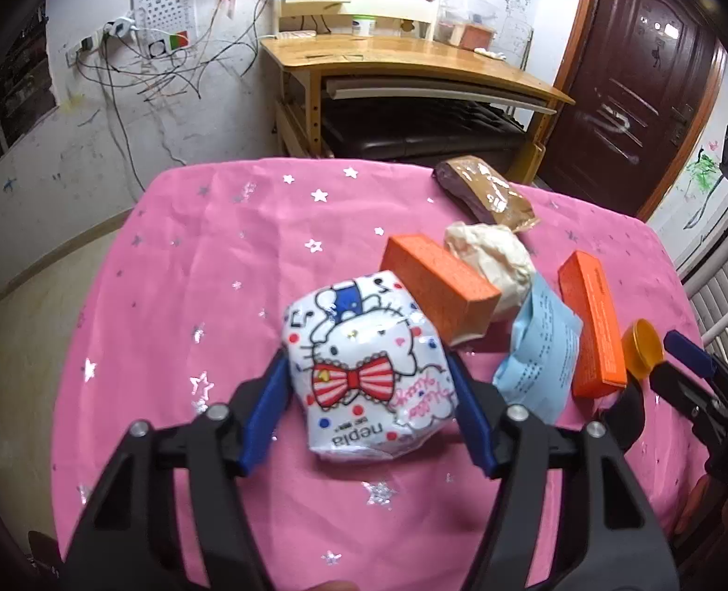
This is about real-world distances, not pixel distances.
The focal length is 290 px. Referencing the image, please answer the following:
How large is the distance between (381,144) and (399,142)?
0.06 meters

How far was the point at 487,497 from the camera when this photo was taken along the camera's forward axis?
3.72 inches

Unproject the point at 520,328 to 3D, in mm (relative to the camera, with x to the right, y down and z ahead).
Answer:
(67, 15, 110)

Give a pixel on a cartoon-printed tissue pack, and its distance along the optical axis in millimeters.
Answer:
(368,362), 101 millimeters

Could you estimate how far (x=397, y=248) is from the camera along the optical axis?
0.12 metres

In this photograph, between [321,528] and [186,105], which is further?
[186,105]

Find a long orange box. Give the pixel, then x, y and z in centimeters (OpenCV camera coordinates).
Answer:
(593,320), at (12.4, 1.5, 11.8)

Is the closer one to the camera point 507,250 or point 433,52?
point 507,250

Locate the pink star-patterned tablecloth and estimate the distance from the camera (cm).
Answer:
(185, 273), 14.3 cm

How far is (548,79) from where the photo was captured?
109.0 cm

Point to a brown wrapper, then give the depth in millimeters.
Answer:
(486, 191), 170 millimeters

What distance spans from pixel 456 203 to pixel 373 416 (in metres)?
0.16

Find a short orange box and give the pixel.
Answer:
(439, 285)

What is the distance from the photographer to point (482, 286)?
0.355 ft

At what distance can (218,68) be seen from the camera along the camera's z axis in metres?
0.77

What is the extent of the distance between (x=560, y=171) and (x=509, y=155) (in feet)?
2.47

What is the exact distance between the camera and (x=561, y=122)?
122.2cm

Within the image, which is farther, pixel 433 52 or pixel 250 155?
pixel 250 155

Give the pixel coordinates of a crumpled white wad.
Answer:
[491, 261]

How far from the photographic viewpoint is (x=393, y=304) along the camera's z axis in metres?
0.11

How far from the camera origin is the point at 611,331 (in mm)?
115

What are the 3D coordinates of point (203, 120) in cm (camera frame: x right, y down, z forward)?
(-71.1, -76.4, 94.1)

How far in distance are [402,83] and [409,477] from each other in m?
0.79
